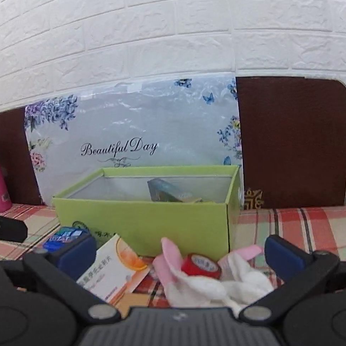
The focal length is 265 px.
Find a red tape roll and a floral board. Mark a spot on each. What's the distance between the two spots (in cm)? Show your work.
Red tape roll: pixel (201, 267), depth ~ 29.1 cm
Floral board: pixel (129, 140), depth ~ 50.2 cm
Difference across the image ~ 20.9 cm
Depth difference = 50.2 - 29.1 = 21.1 cm
Distance = sqrt(difference across the image**2 + depth difference**2) = sqrt(20.9**2 + 21.1**2) = 29.7 cm
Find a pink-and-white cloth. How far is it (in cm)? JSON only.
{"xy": [214, 284], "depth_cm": 23.4}
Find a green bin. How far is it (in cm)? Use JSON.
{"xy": [143, 222], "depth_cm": 34.6}
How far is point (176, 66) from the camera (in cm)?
46.6
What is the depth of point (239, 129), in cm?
45.2
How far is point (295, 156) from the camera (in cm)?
44.2
